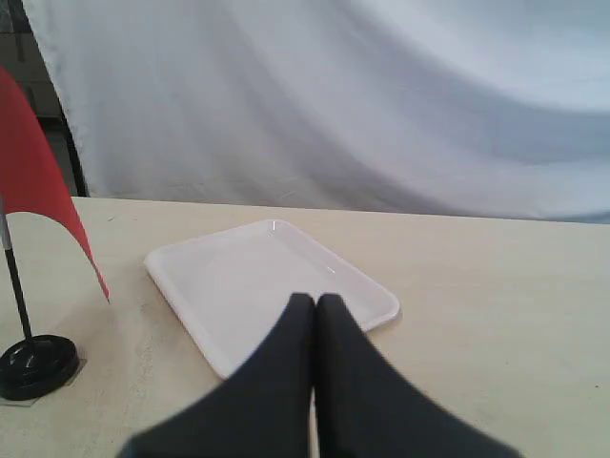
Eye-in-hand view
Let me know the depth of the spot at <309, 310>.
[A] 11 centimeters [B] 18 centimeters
A
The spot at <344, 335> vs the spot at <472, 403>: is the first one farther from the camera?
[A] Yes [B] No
B
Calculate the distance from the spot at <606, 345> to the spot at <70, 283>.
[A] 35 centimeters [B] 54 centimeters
B
